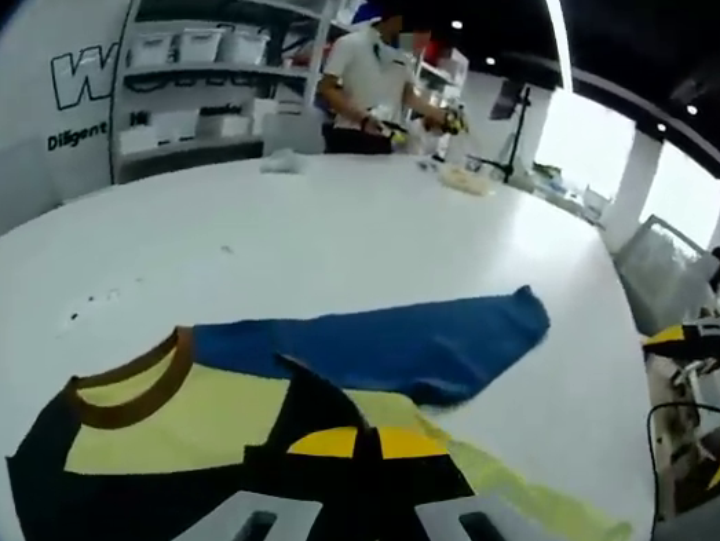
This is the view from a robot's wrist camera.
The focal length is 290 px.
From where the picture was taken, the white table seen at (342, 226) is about 0.494 m away.
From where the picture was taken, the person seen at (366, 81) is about 1.128 m away.
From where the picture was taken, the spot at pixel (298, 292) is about 0.313 m away.
